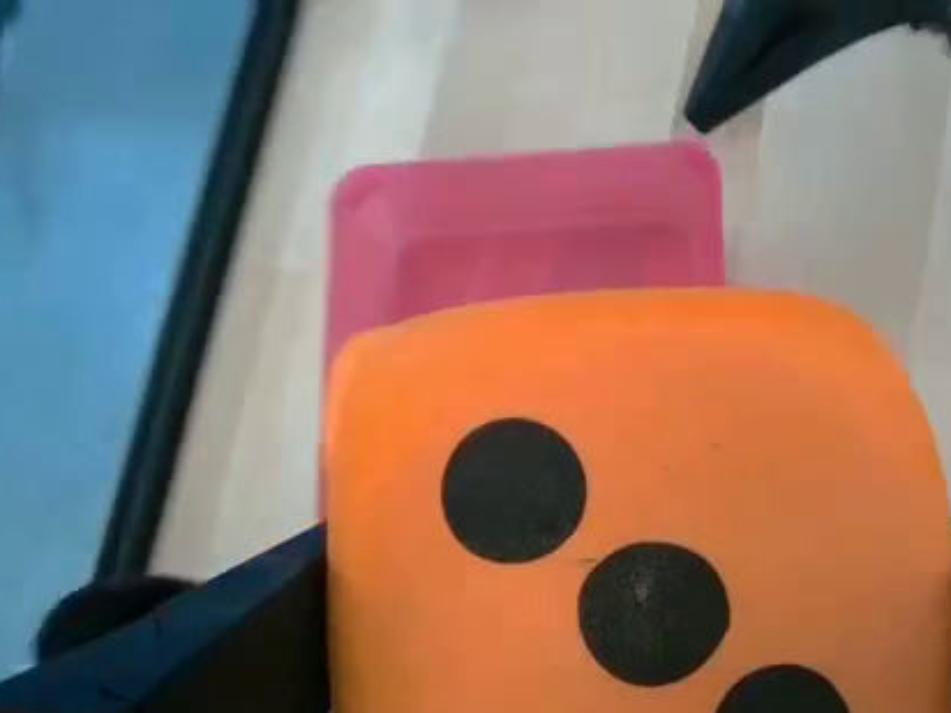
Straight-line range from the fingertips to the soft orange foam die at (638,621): 24mm.
